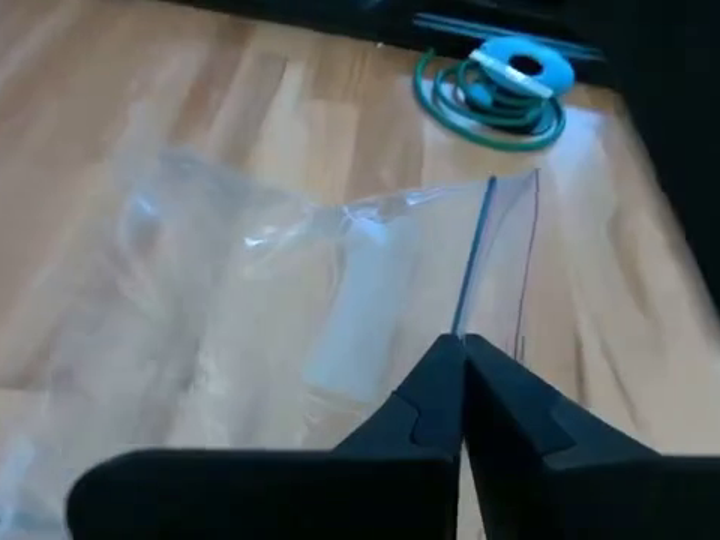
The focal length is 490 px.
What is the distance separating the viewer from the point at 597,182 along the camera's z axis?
0.313 m

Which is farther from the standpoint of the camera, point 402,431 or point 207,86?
point 207,86

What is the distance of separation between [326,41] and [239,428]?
0.969 feet

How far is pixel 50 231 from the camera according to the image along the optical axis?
0.247m

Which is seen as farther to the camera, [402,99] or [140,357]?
[402,99]

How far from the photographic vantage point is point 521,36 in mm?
348

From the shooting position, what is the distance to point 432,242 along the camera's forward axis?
0.878 feet

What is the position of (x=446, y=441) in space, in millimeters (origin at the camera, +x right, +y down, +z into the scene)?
(11, 22, 60)

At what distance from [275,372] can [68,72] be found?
0.243 m

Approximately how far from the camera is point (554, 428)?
2.42 inches

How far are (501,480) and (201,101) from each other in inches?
12.18

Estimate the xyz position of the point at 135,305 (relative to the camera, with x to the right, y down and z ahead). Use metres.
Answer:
(-0.101, 0.016, 0.228)

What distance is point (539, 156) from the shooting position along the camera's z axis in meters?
0.322

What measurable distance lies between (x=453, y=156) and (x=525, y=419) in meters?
0.268

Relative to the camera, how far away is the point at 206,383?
0.210m

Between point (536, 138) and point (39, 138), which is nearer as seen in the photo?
point (39, 138)

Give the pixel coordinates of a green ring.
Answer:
(524, 144)

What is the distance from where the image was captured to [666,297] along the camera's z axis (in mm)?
262
